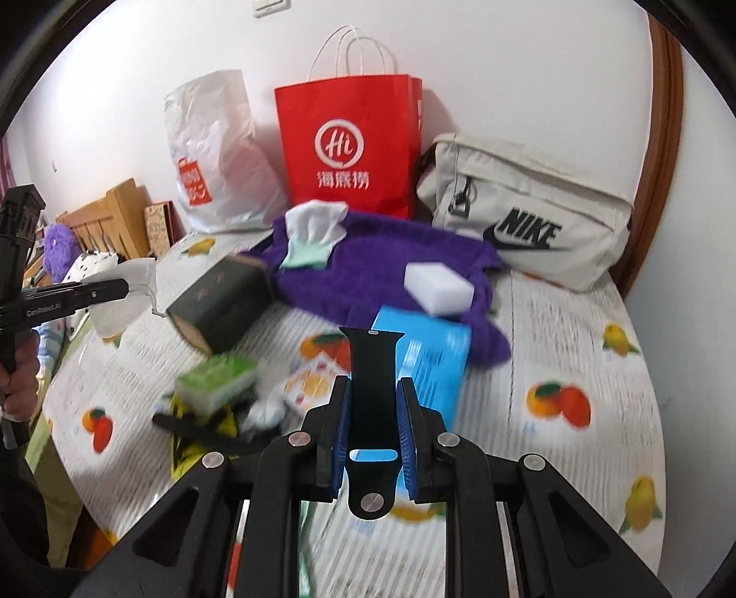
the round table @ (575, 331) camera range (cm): 31
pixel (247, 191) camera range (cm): 45
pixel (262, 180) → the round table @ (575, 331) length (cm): 57
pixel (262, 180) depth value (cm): 46
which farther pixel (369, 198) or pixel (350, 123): pixel (369, 198)
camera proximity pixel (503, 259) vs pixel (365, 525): pixel (365, 525)
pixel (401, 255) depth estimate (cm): 42
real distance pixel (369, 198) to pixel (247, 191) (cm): 22
